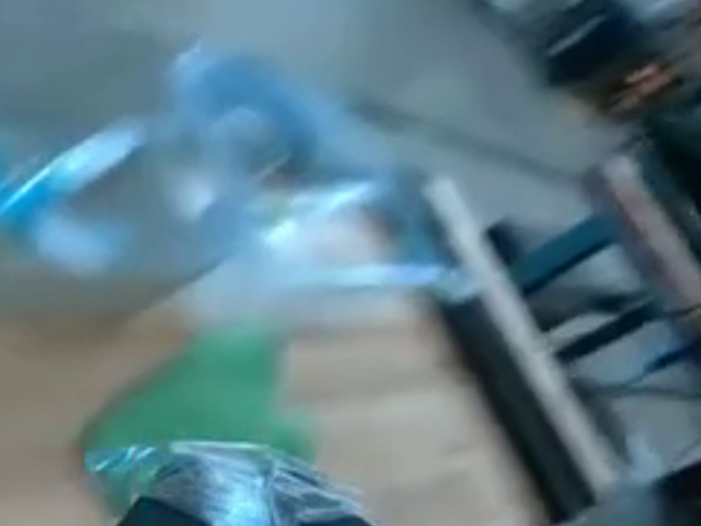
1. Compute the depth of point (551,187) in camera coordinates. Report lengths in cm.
533 cm
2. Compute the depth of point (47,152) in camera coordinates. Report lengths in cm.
50 cm
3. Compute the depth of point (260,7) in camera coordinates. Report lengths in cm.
355 cm
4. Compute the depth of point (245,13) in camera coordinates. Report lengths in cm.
340 cm
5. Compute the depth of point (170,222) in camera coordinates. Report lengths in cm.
49 cm
